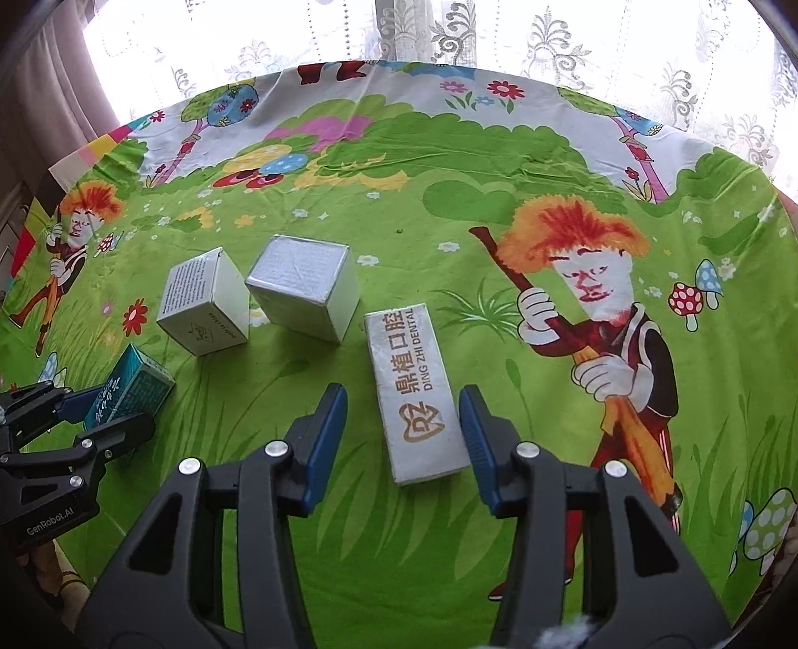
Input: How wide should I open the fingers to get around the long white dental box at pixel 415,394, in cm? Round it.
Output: About 3 cm across.
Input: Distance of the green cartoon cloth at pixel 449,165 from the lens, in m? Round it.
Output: Approximately 0.24 m.
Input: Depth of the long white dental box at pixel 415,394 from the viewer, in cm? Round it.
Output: Its depth is about 12 cm.
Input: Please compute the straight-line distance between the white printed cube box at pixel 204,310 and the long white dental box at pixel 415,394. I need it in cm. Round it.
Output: I get 11 cm.
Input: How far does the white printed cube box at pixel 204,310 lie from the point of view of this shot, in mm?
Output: Depth: 127 mm.
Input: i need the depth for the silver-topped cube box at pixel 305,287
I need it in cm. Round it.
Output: Somewhere near 13 cm.
